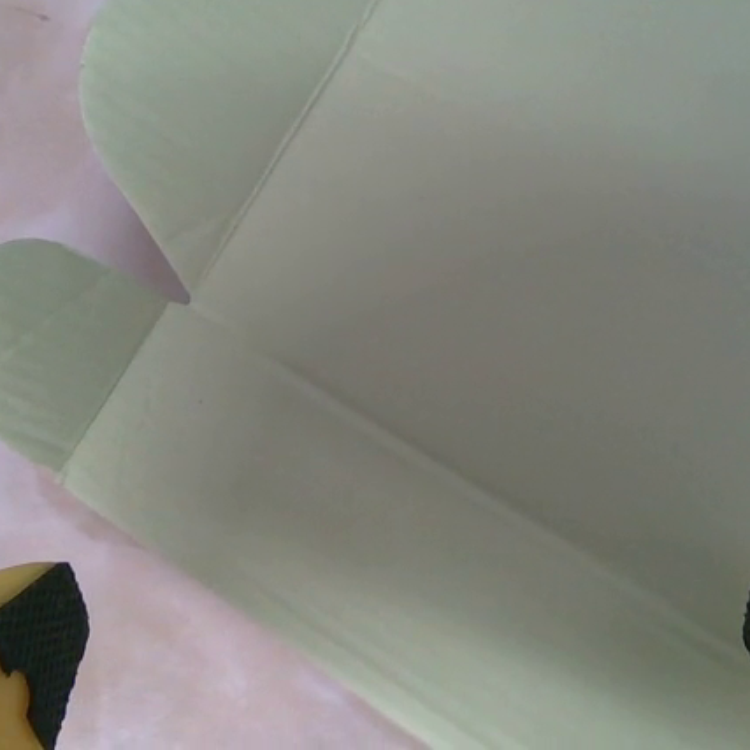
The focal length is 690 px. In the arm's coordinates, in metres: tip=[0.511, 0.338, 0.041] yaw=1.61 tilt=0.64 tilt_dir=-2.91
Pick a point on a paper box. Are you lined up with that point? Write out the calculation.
Paper box: pixel (559, 215)
Where the gripper would land, going straight down: (438, 567)
Offset right in the image ≈ 0.022 m
Offset up in the image ≈ 0.062 m
Image right, in the arm's axes = (cos(yaw), sin(yaw)) = (cos(1.61), sin(1.61)) = (-0.039, 0.999)
Image up, in the arm's axes = (-sin(yaw), cos(yaw)) = (-0.999, -0.039)
Move = offset right × image right + offset up × image up = 0.022 × (-0.039, 0.999) + 0.062 × (-0.999, -0.039) = (-0.063, 0.020) m
Goal = tip + move = (0.511, 0.338) + (-0.063, 0.020) = (0.448, 0.358) m
Length of the move = √((-0.063)² + 0.020²) = 0.066 m
Lined up (within 0.02 m)? 0.066 ≥ 0.02, so no
